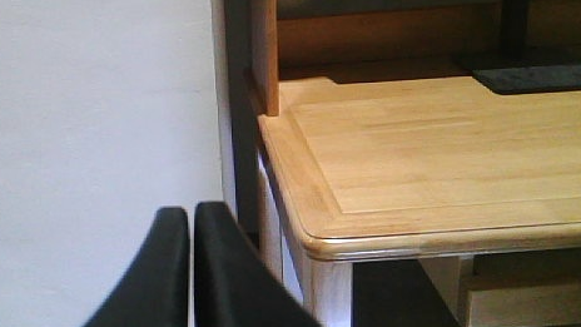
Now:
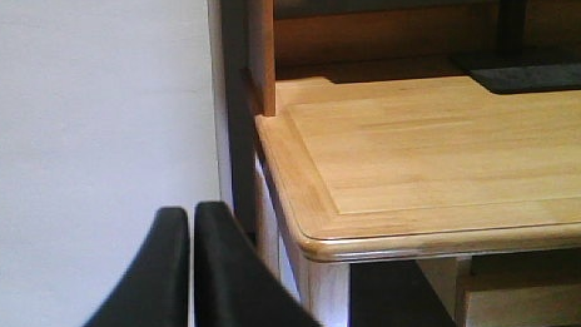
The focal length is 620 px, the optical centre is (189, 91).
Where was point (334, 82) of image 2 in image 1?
[337, 82]
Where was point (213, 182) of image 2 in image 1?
[216, 181]
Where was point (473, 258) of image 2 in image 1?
[476, 258]
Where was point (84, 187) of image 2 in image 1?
[88, 186]
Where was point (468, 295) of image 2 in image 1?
[471, 294]
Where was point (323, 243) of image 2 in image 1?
[326, 242]
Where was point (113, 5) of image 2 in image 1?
[117, 5]
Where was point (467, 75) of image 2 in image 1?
[470, 76]
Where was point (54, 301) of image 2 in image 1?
[57, 300]
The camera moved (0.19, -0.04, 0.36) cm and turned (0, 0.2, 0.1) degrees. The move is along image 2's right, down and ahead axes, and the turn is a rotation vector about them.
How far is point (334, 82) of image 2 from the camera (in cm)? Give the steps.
Same point in image 1: (337, 82)
Lens distortion: small
Corrected for the turn = (337, 82) rotated by (0, -0.2, -0.1) degrees = (335, 82)
Parallax in x = 335 - 334 = 1 px, too small to triangulate
Depth by eye: about 94.6 cm
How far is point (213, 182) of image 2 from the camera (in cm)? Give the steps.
Same point in image 1: (216, 181)
Lens distortion: small
Corrected for the turn = (216, 181) rotated by (0, -0.2, -0.1) degrees = (214, 181)
Parallax in x = 214 - 213 = 1 px, too small to triangulate
Depth by eye: about 86.4 cm
